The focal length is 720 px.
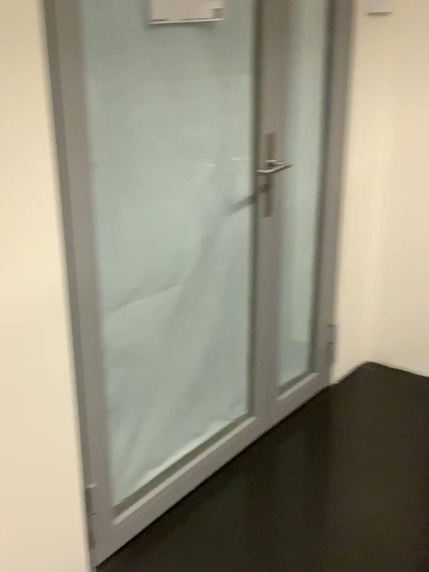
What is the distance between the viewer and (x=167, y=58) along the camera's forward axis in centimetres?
202

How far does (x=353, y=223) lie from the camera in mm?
3014

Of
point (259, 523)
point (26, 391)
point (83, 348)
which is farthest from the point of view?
point (259, 523)

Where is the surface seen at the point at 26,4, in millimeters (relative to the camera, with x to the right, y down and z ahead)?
(-390, -585, 1481)

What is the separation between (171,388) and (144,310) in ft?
1.10

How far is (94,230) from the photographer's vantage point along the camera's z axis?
6.08 feet

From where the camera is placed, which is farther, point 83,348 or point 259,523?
point 259,523

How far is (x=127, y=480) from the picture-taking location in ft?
7.26

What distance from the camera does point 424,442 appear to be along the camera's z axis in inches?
107

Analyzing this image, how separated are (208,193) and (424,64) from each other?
120 centimetres

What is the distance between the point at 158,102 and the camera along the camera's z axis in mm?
1998

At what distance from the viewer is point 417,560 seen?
2.13 m

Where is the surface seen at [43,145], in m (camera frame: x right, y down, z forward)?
(-0.40, -0.32, 1.65)

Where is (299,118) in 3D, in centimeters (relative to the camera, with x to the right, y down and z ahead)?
(30, -59, 258)

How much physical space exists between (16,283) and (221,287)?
0.92m

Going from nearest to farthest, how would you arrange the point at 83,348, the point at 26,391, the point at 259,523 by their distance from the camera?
1. the point at 26,391
2. the point at 83,348
3. the point at 259,523

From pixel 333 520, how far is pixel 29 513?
0.99 metres

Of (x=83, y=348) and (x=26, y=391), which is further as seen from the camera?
(x=83, y=348)

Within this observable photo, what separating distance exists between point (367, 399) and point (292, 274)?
645mm

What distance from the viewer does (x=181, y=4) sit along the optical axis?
6.41ft

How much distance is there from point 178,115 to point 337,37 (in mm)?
908

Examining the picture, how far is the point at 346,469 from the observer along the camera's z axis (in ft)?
8.39
